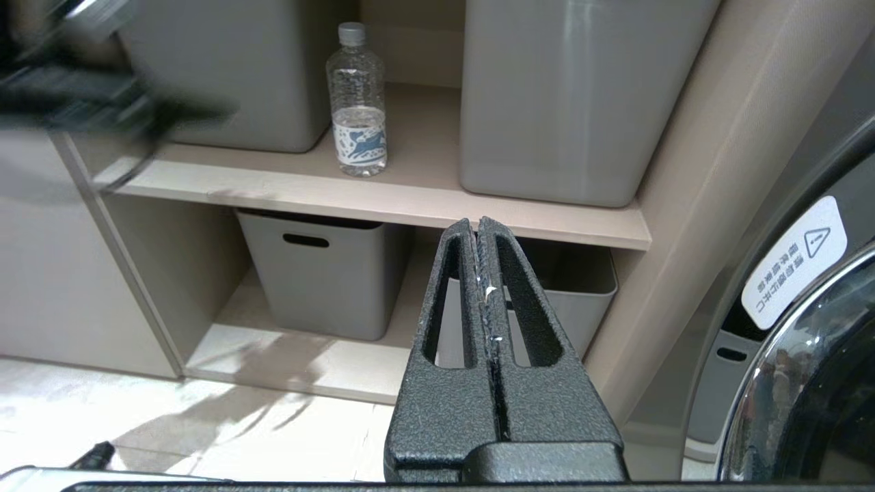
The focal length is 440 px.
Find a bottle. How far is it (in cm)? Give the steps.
Location: (357, 103)
Endpoints: (329, 101), (384, 98)
Size in the image = √((384 − 329)² + (101 − 98)²) = 55 px
Real size ≈ 6.9 cm
Distance from the camera = focal length × real size / size in the image = 440 × 6.9 / 55 = 55.2 cm
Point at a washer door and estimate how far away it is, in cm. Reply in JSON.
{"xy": [807, 382], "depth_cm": 28.2}
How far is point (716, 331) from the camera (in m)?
0.368
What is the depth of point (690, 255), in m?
0.473
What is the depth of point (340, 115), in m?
0.553
